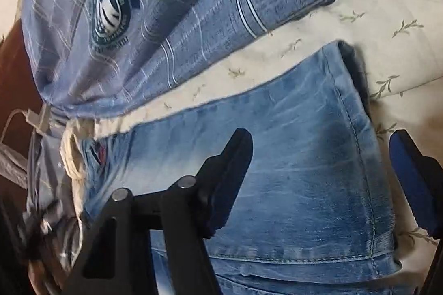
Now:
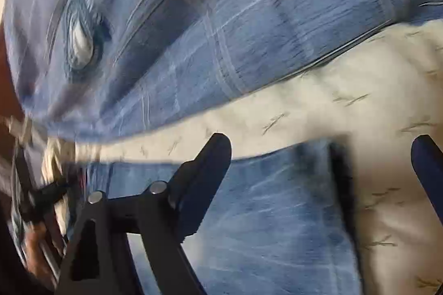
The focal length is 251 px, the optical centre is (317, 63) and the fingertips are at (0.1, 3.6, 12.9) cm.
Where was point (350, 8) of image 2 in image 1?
out of view
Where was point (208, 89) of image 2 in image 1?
[233, 30]
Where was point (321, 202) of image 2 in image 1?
[340, 96]
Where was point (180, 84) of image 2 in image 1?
[205, 33]
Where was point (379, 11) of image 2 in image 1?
out of view
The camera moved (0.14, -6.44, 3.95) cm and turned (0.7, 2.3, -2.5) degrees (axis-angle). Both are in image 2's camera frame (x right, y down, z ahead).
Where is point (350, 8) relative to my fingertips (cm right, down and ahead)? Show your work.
In image 1: out of view, so can't triangulate
Estimated depth ≈ 20.1 cm
Right of the camera ≈ 2.7 cm
Down from the camera ≈ -4.6 cm
Offset = (right, down, depth) - fingertips = (2.7, -4.6, 20.1) - (0.1, 3.6, 12.9) = (2.6, -8.2, 7.2) cm
Between the fingers? no
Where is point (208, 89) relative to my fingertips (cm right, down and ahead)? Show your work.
In image 1: (233, 30)
Lens distortion: too large to triangulate
Estimated depth ≈ 24.2 cm
Right of the camera ≈ -11.4 cm
Down from the camera ≈ 2.7 cm
Offset = (right, down, depth) - fingertips = (-11.4, 2.7, 24.2) - (0.1, 3.6, 12.9) = (-11.5, -0.9, 11.3) cm
Between the fingers? no
